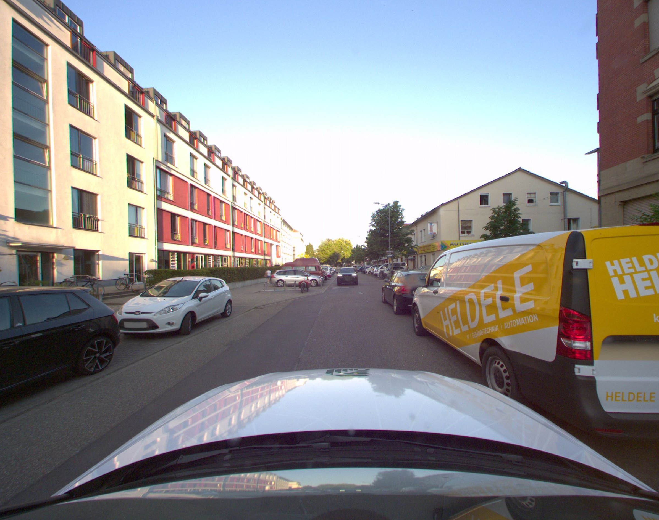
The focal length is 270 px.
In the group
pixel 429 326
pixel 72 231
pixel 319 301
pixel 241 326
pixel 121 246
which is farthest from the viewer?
pixel 121 246

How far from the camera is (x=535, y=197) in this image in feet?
94.8

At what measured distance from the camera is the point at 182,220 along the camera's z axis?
2698 cm

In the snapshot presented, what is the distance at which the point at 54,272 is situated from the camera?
15.2 meters

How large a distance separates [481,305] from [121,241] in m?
23.2

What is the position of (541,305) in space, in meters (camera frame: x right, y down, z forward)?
(1.77, 0.38, 2.14)

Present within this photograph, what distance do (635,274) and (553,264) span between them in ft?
1.83

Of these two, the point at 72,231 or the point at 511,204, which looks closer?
the point at 72,231

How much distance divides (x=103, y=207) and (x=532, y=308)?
2316 cm

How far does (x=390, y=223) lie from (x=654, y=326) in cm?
3043

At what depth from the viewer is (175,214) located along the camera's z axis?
25.8 metres

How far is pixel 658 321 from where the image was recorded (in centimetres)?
186

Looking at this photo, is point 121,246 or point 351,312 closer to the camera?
point 351,312

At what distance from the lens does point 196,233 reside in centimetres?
2953

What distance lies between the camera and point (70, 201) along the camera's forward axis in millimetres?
16173

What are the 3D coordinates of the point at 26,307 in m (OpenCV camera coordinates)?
(-4.12, 0.65, 3.87)

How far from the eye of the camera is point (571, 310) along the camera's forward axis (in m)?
1.97

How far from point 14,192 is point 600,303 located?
20798 millimetres

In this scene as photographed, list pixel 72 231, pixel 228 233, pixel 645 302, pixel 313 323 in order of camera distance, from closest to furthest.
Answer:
pixel 645 302 → pixel 313 323 → pixel 72 231 → pixel 228 233

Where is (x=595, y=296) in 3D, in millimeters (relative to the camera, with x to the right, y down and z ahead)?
(2050, 282, 1950)

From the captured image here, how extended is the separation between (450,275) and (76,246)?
67.6 feet

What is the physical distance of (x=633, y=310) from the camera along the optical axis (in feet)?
6.16

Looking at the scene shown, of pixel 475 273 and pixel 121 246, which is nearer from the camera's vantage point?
pixel 475 273
